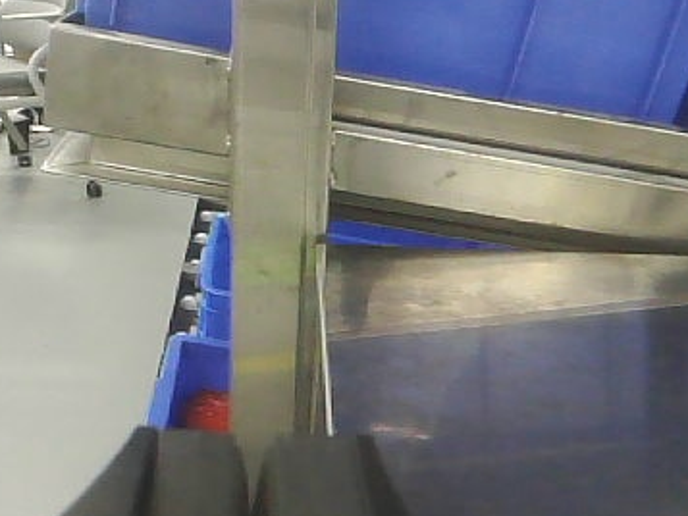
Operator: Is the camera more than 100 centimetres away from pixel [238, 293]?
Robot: no
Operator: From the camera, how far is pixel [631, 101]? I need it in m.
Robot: 0.726 metres from the camera.
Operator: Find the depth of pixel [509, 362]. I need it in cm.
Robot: About 46.7 centimetres from the camera.
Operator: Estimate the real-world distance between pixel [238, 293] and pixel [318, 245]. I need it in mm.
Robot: Roughly 64 millimetres.
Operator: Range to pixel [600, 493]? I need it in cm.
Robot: Roughly 36.4 centimetres.
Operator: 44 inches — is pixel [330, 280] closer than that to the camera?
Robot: yes
